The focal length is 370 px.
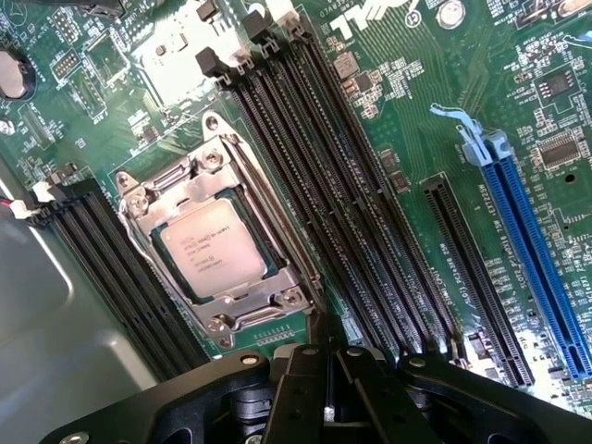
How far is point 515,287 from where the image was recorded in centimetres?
13.9

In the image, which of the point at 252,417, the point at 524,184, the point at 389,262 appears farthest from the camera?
the point at 389,262

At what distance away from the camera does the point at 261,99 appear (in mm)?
139

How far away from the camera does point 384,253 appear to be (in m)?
0.145

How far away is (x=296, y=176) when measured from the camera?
145 mm

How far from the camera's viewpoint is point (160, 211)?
165mm

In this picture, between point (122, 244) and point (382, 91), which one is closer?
point (382, 91)

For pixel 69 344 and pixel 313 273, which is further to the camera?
pixel 69 344

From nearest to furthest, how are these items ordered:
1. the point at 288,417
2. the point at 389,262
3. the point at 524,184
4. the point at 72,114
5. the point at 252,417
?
1. the point at 288,417
2. the point at 252,417
3. the point at 524,184
4. the point at 389,262
5. the point at 72,114

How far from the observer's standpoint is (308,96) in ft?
0.431

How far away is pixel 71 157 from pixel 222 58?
10.3cm

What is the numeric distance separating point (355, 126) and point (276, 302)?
0.285 ft

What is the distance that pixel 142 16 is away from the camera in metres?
0.144

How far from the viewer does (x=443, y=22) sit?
11.7 cm

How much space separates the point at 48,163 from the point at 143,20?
0.091m

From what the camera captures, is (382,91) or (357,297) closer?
(382,91)

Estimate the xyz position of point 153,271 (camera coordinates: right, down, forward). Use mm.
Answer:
(-75, 24, 190)

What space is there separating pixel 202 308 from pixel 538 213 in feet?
0.486

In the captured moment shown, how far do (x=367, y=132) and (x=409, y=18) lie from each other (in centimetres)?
3.9

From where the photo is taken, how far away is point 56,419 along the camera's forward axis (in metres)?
0.173

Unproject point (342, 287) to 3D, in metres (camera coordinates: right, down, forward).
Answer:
(0.020, 0.026, 0.156)

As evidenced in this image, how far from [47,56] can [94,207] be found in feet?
0.231

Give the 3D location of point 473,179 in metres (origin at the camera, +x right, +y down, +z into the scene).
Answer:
(0.064, -0.017, 0.131)
